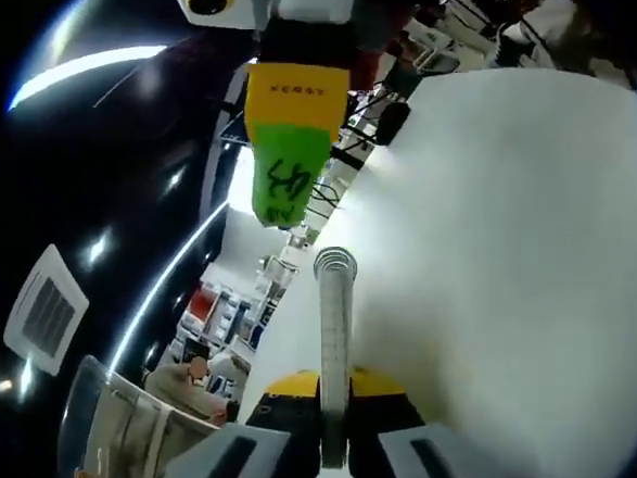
Question: Find the depth of the point at 217,335. Report lengths in feet. Round it.
Answer: about 14 ft

Question: Which of these is closer to the viewer: the point at 242,249 or the point at 173,286?
Answer: the point at 173,286

Question: which one is more distant the point at 479,398 or the point at 253,236
Answer: the point at 253,236

Question: What's the 3D distance the point at 242,249 to the point at 491,114 in feet? Round it.
Answer: about 19 ft

